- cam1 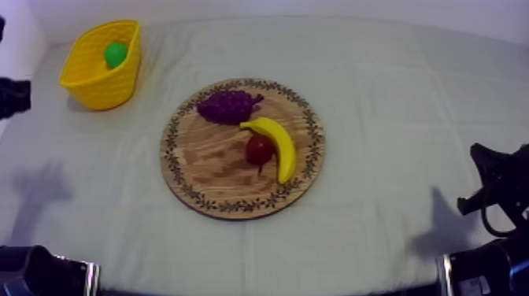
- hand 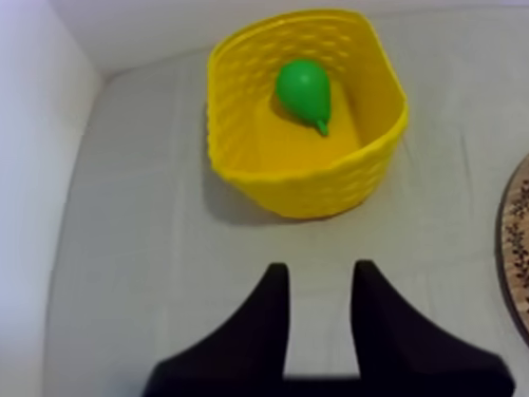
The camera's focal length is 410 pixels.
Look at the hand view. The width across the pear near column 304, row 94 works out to 67 mm.
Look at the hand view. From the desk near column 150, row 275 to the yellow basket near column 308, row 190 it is 228 mm.
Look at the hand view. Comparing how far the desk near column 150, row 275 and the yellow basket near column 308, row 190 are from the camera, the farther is the desk.
